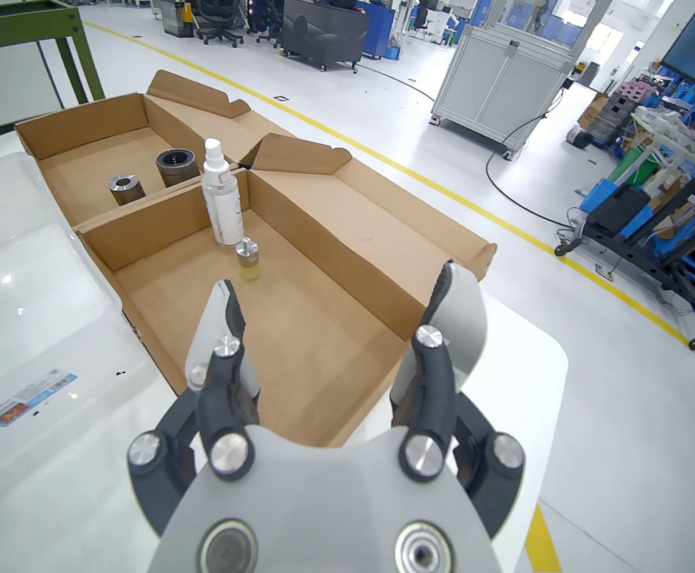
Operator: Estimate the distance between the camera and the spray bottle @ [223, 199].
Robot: about 0.304 meters
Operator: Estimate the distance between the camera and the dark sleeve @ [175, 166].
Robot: about 0.342 meters
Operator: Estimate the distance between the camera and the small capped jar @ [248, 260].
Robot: about 0.310 meters
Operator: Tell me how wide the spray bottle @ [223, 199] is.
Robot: about 0.040 meters
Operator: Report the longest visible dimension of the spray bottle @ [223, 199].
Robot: about 0.139 meters
